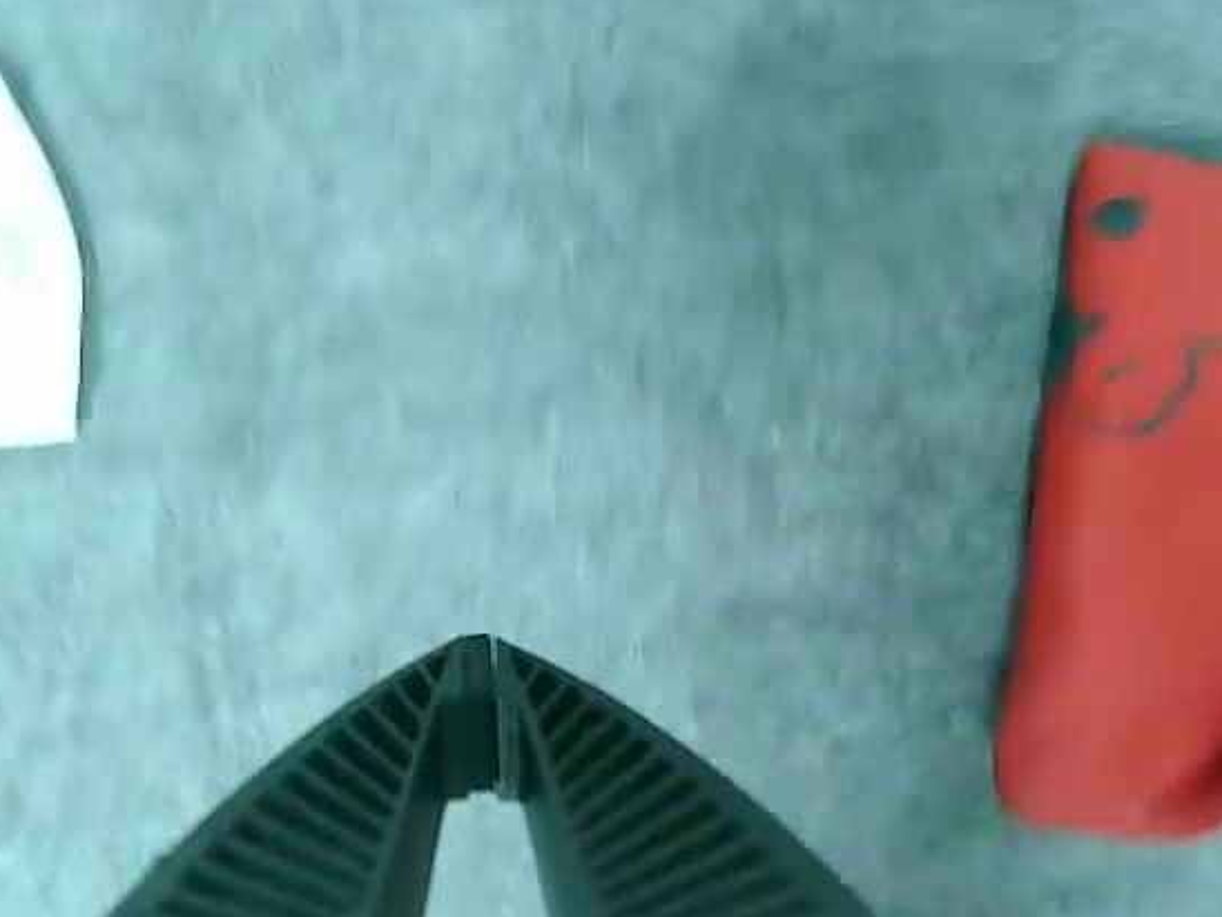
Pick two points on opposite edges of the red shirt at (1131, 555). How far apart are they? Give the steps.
True span ≈ 15.4 cm
Endpoints: (1131, 146), (1131, 837)
Apparent span = 837 - 146 = 691 px
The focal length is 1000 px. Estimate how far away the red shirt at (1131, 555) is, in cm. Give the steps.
Distance = focal length × true span / apparent span = 1000 × 15.4 / 691 = 22.3 cm
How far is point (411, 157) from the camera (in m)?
0.234
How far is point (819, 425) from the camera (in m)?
0.238
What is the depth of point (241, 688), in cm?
25.3
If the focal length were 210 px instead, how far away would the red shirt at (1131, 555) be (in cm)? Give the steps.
Distance = focal length × true span / apparent span = 210 × 15.4 / 691 = 4.7 cm
